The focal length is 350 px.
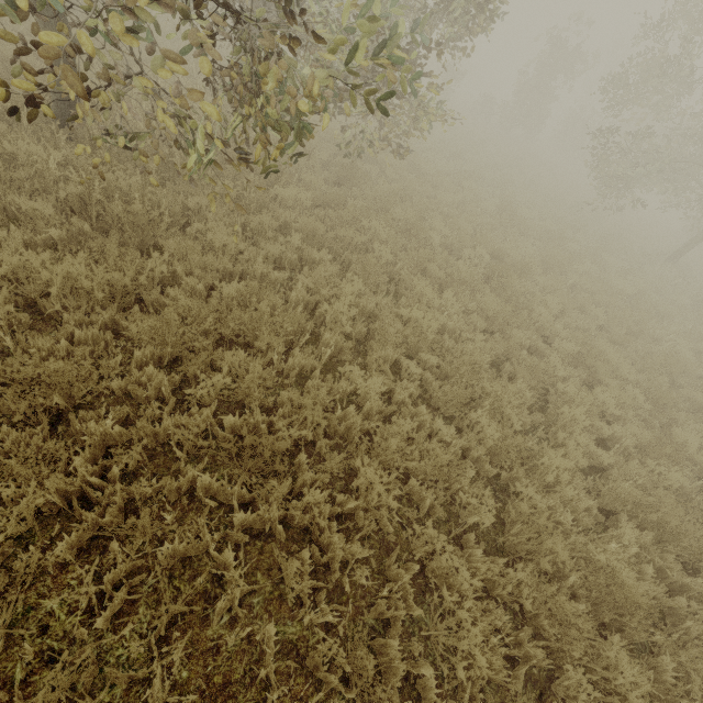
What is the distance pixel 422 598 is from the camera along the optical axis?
135 inches

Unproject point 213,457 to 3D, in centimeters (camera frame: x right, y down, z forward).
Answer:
(-144, 111, 367)

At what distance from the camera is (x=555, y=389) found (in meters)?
6.27

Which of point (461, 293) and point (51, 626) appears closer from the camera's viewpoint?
point (51, 626)

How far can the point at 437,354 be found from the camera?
571cm

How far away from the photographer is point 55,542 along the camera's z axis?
2.80 meters

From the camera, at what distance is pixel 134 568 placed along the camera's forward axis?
2.86m

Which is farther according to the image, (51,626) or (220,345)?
(220,345)

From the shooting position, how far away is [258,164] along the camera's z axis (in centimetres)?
352

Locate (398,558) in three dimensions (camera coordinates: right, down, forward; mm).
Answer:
(480, 2127, 3611)

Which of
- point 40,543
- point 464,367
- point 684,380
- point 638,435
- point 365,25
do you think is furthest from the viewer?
point 684,380

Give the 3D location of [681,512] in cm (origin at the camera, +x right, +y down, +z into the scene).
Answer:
(418, 204, 445)

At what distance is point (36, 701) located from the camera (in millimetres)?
2223

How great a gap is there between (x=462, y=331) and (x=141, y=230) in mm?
5522

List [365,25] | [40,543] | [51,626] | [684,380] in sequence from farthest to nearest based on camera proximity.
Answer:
[684,380] → [365,25] → [40,543] → [51,626]

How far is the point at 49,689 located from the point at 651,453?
7.67 metres

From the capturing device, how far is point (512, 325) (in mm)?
7617

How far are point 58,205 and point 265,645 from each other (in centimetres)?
644

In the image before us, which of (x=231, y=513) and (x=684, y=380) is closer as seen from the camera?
(x=231, y=513)

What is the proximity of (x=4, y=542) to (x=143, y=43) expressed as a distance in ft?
48.5

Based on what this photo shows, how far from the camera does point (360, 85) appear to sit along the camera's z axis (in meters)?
3.24

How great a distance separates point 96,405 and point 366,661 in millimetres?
3385
